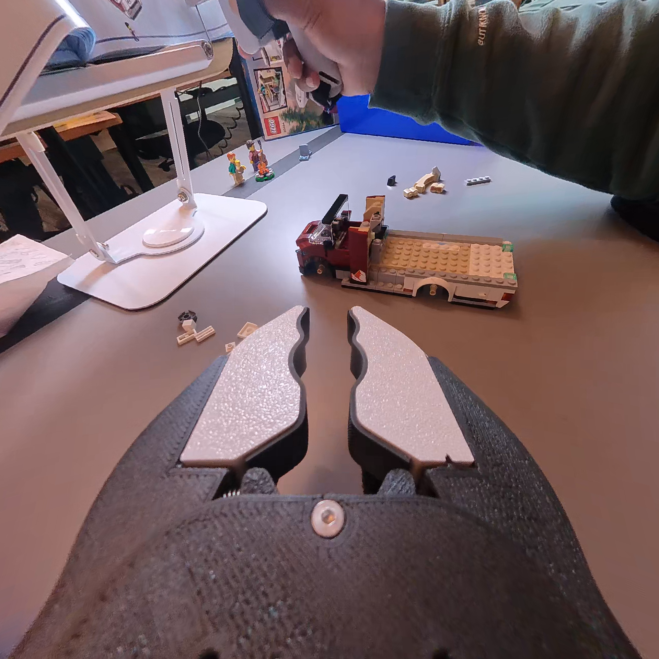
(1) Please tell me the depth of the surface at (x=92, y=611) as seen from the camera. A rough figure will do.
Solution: 4 cm.
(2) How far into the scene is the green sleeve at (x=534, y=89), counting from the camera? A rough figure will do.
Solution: 22 cm.
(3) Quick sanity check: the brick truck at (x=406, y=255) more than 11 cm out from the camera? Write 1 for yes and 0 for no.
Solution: 1
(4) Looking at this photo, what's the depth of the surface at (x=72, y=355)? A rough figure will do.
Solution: 24 cm.
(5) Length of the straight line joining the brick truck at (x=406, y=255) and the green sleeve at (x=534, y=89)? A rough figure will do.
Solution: 16 cm.
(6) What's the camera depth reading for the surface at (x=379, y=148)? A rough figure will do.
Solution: 49 cm.
